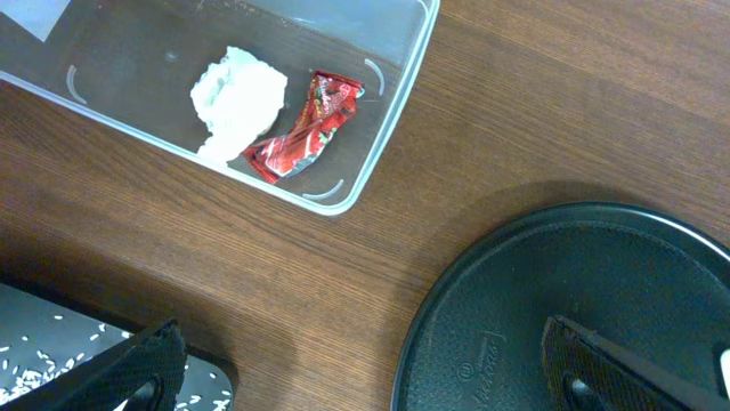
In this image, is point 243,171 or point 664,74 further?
point 664,74

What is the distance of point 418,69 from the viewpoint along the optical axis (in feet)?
1.144

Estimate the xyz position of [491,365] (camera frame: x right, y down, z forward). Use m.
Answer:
(0.104, 0.133, 0.307)

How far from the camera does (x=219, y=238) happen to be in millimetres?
318

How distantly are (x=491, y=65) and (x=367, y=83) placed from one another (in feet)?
0.405

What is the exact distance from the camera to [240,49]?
34.7 centimetres

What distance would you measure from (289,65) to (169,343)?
30.7 centimetres

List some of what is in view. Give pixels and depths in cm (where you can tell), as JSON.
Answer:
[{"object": "white paper wad", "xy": [238, 97], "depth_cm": 30.8}, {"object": "red wrapper", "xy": [305, 126], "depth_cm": 30.6}, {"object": "clear tub", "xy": [392, 103]}]

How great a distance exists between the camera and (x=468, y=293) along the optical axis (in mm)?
315

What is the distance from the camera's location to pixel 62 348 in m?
0.287

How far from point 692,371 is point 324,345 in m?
0.316

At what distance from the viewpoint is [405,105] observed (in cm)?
34.9

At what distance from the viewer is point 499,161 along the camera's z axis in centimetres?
34.4

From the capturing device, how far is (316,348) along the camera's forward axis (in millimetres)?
307

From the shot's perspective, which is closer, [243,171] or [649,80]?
[243,171]

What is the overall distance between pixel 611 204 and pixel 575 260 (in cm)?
6.1

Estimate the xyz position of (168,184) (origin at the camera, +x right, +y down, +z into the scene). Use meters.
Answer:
(-0.173, -0.019, 0.323)
